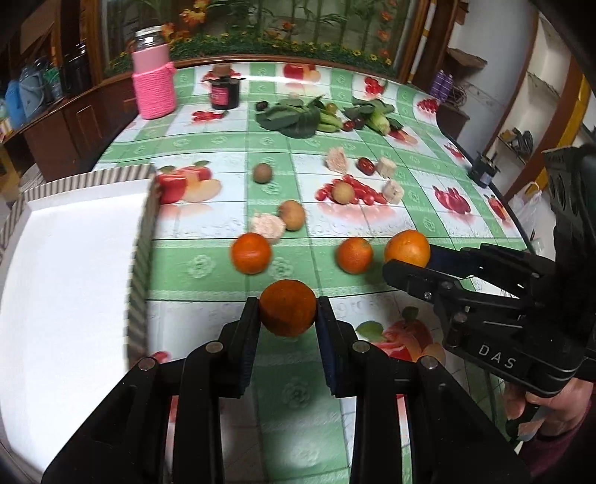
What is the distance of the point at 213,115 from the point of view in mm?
347

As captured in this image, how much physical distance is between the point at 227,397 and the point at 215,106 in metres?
0.445

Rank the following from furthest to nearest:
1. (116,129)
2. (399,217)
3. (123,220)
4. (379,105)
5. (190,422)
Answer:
(379,105) > (116,129) > (399,217) > (123,220) > (190,422)

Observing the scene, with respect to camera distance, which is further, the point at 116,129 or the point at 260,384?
the point at 116,129

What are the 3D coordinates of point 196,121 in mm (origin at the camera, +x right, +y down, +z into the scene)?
(-155, -209, 330)

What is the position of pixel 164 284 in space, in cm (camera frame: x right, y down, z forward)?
(-10.0, 3.3, 16.6)

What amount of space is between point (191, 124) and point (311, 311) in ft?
1.173

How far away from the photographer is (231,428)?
11.2cm

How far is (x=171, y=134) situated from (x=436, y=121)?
2.269 feet

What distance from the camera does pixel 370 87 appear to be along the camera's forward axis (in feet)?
1.519

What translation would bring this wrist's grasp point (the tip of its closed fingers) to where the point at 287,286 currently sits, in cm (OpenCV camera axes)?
(0.0, -1.4, -1.8)

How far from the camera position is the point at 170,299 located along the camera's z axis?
160mm

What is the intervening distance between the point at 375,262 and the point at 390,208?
8.7 centimetres

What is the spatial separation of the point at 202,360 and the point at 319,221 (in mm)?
180

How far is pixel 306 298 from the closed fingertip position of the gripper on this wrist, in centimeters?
2.5

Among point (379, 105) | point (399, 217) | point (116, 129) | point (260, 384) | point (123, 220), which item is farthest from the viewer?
point (379, 105)

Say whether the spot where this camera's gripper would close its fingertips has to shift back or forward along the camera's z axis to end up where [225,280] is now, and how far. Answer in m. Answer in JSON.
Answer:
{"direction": "forward", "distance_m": 0.047}

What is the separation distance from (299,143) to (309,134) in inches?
1.34

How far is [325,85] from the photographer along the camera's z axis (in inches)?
18.04

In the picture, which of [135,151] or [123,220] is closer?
[123,220]

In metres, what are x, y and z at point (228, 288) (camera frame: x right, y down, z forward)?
(-0.046, 0.035, 0.173)

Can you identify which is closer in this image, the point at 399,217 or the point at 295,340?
the point at 295,340

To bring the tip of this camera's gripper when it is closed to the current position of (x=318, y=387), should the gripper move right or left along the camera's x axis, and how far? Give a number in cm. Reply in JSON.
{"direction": "right", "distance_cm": 2.2}

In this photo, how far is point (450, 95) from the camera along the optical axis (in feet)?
3.255

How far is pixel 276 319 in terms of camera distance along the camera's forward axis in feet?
0.347

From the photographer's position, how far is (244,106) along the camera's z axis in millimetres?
383

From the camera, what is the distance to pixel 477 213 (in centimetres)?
29.5
